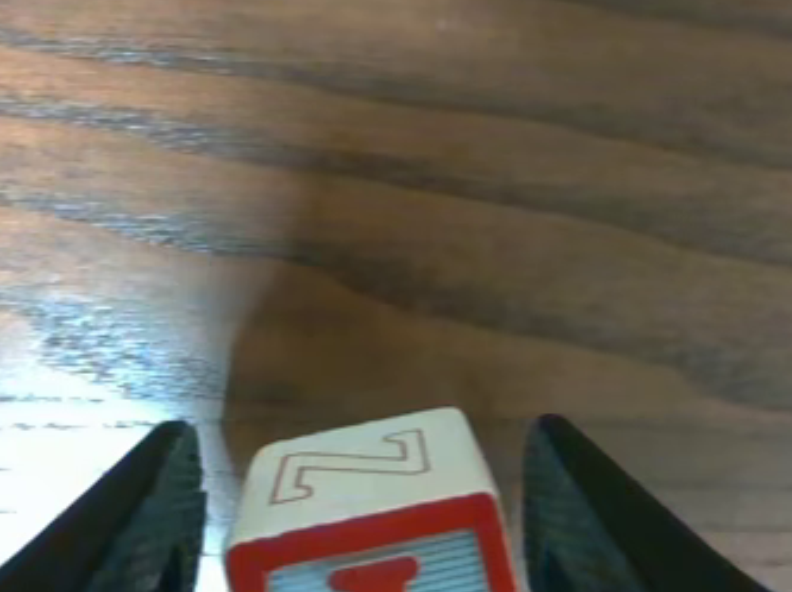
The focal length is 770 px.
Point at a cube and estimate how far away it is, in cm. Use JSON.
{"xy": [367, 548], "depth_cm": 7.5}
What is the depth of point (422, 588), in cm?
7.5
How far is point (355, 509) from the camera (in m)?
0.076
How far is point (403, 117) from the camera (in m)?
0.109
